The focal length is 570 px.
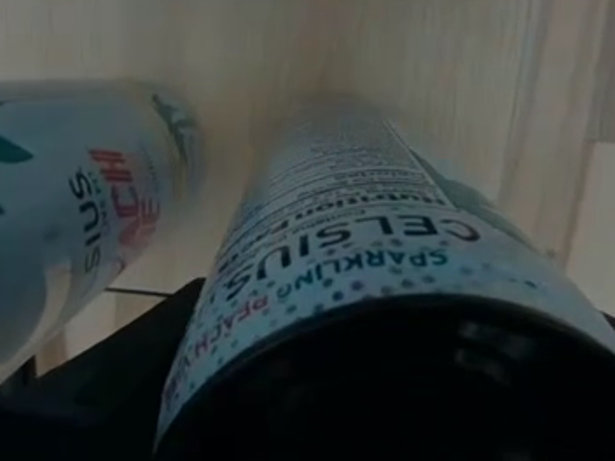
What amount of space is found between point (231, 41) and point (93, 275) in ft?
0.363

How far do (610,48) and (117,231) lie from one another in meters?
0.211

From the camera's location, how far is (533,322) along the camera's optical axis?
0.054m

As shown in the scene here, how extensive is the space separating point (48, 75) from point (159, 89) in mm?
43

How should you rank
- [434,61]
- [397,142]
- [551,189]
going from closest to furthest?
[397,142] < [434,61] < [551,189]

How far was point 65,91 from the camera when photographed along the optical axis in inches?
5.47

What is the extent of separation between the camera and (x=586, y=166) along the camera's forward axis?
242 mm

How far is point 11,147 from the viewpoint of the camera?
9.6cm

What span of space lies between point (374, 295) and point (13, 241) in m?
0.061

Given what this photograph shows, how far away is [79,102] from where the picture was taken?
0.136 meters

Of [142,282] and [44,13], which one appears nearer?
[44,13]

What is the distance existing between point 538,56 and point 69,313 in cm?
20.7

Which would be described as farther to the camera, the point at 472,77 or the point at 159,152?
the point at 472,77

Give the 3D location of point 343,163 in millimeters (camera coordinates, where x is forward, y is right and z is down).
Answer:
(97, 6, -12)

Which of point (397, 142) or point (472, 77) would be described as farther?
point (472, 77)

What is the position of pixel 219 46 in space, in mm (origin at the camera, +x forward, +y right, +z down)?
(197, -31, -65)

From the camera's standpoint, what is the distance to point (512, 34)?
0.229m

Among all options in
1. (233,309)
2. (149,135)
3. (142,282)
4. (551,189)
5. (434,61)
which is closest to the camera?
(233,309)

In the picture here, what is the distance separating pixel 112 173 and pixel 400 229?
0.270 feet

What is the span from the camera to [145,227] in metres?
0.146

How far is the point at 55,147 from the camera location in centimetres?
10.8

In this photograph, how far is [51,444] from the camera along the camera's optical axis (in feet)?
0.157

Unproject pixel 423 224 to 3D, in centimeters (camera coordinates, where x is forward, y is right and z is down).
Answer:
(6.5, 1.4, -0.1)
